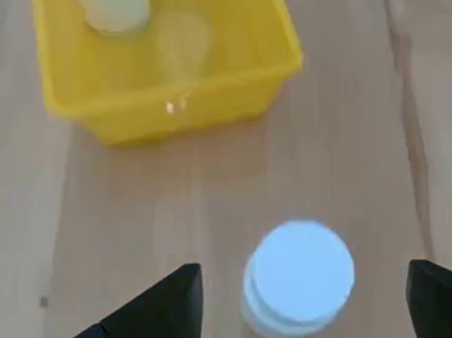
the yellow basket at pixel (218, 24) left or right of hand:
left
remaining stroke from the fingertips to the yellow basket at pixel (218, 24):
8.2 inches
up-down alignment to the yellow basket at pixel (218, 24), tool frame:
2.4 inches up
